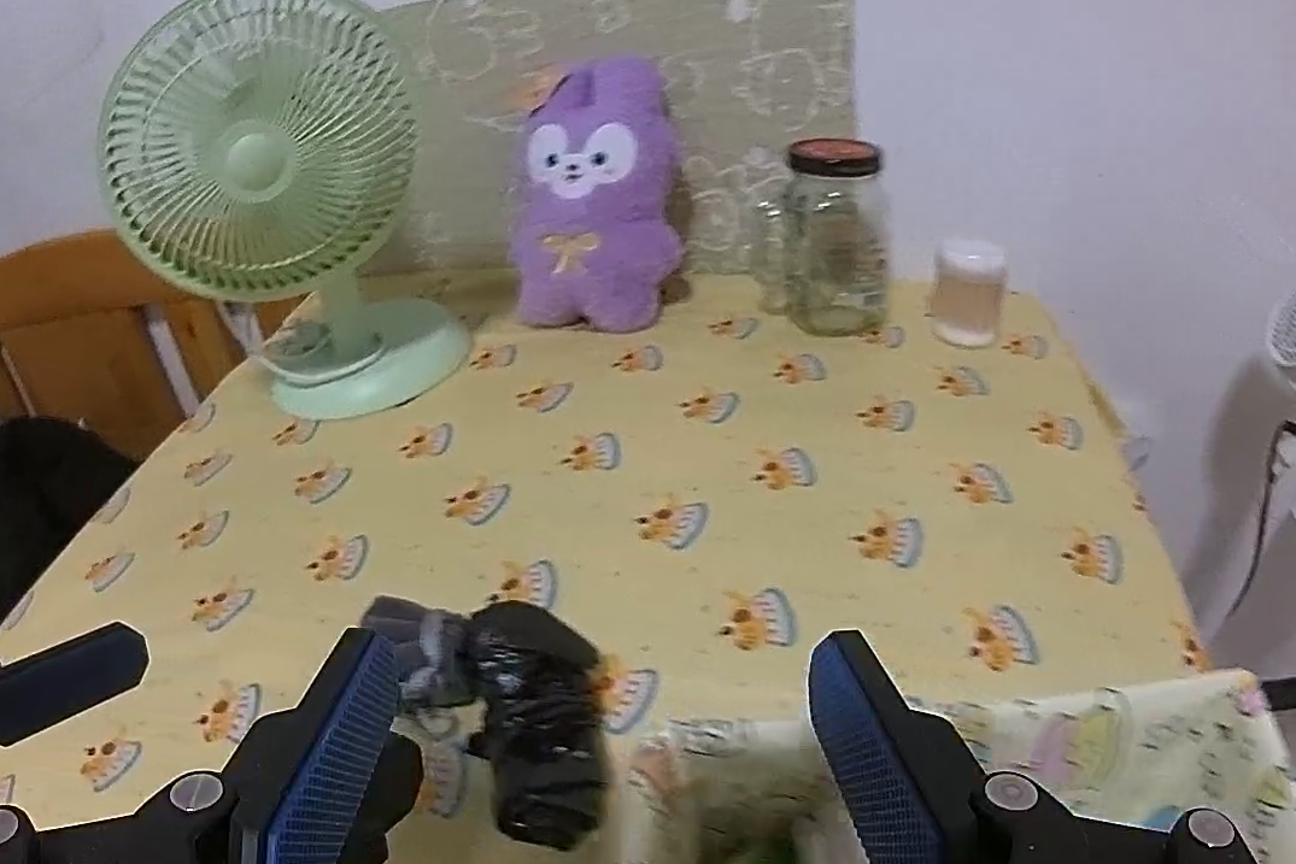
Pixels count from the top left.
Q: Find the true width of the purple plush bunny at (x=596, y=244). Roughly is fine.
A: 11 centimeters
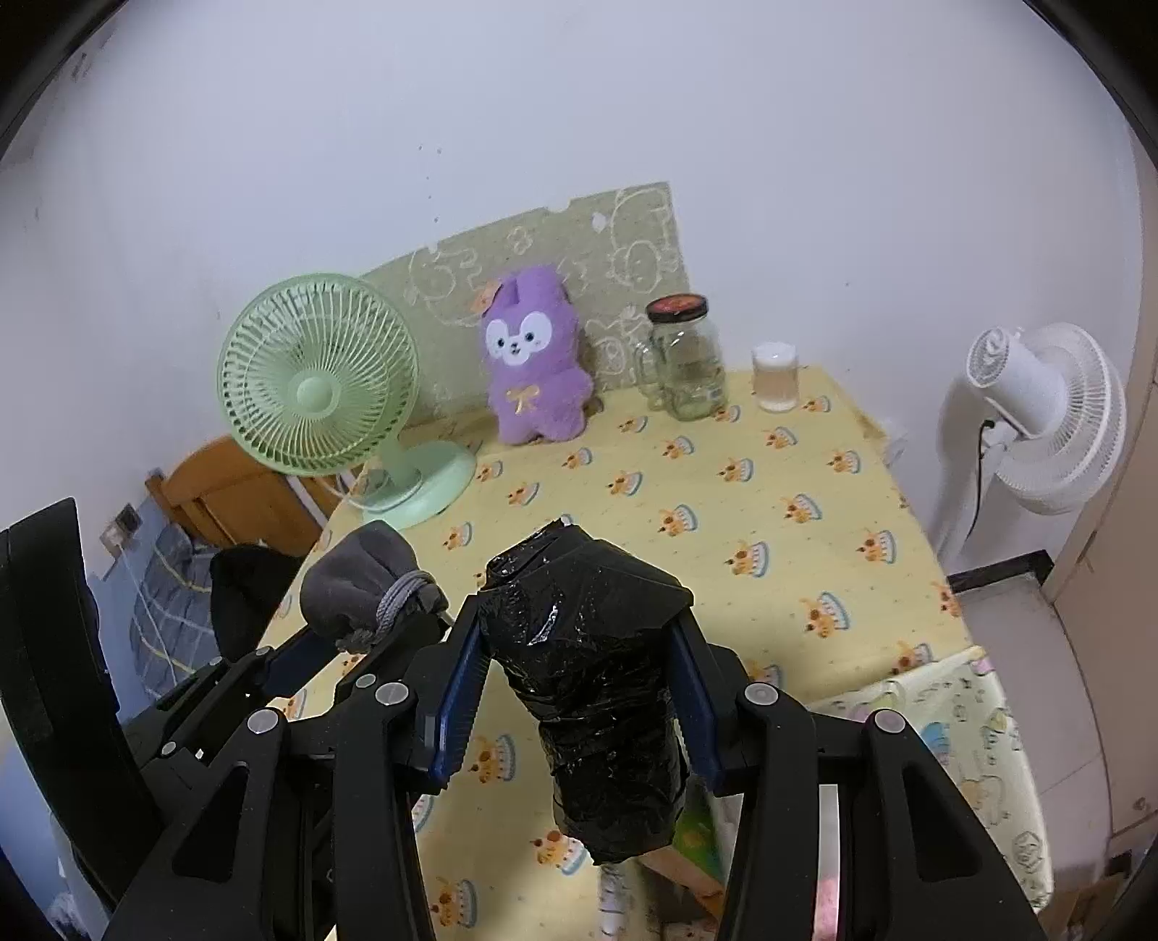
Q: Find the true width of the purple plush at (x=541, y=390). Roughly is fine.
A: 11 centimeters
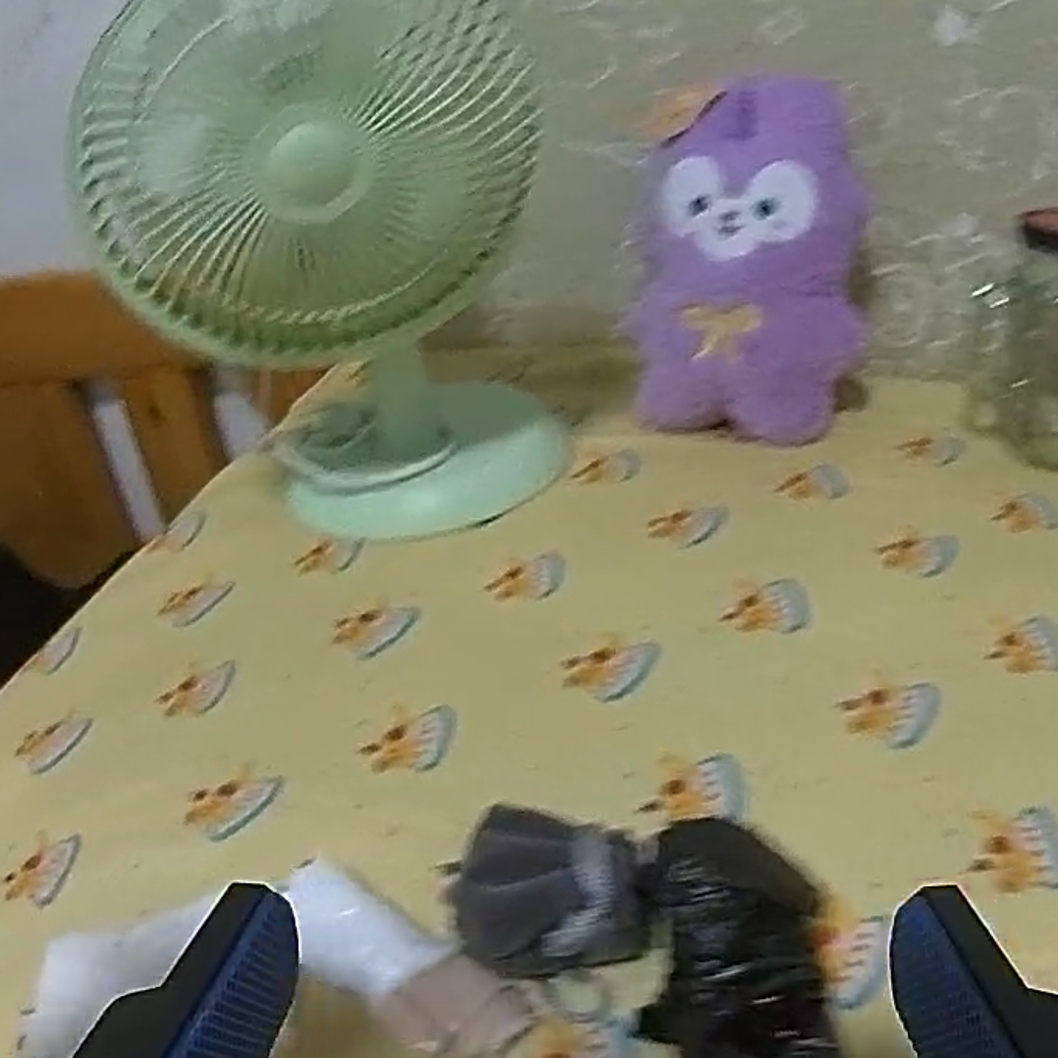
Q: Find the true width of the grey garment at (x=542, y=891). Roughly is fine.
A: 6 centimeters
